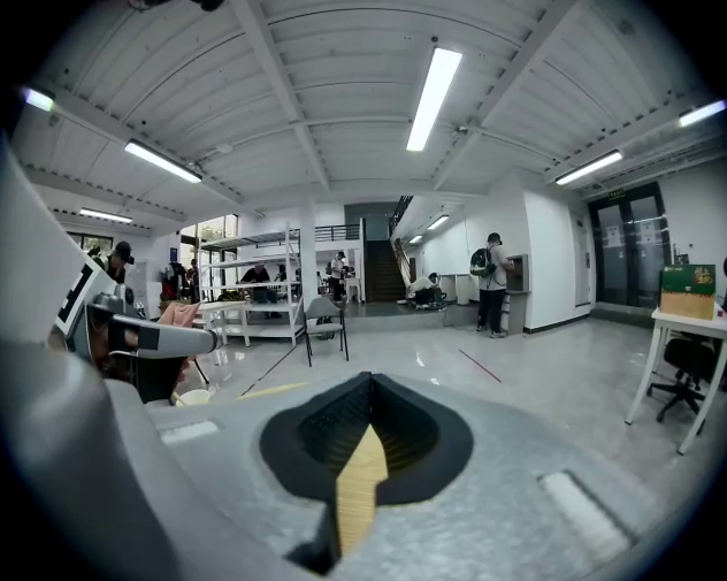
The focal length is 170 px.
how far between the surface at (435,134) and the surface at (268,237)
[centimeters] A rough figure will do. About 328 cm.
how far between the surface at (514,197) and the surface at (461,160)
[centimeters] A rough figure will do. About 120 cm.
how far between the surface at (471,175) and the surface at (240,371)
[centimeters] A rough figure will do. About 505 cm.
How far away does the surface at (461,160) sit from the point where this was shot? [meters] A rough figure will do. Looks like 2.33 m.
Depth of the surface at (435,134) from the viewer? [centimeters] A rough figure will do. Estimated at 184 cm.
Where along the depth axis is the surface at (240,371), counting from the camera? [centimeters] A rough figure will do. Depth: 188 cm.
